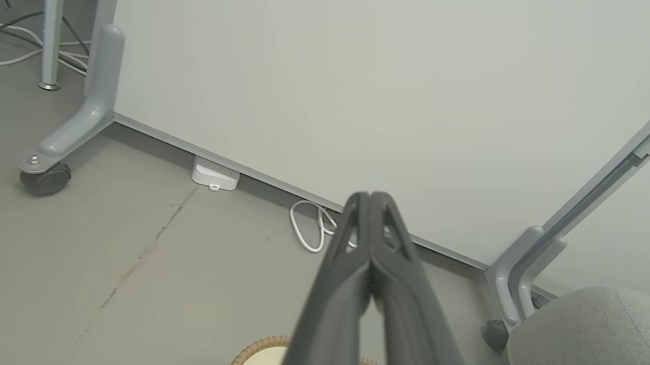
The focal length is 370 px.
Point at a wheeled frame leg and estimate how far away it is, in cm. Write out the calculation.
Position in the image: (43, 176)
Opposite edges: (32, 193), (123, 48)
Span in the image = √((123 - 32)² + (193 - 48)²) = 171 px
True span ≈ 28.3 cm
Distance from the camera = focal length × true span / span in the image = 370 × 28.3 / 171 = 61.2 cm
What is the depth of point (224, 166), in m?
0.80
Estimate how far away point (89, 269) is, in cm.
54.4
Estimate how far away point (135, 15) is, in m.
0.62
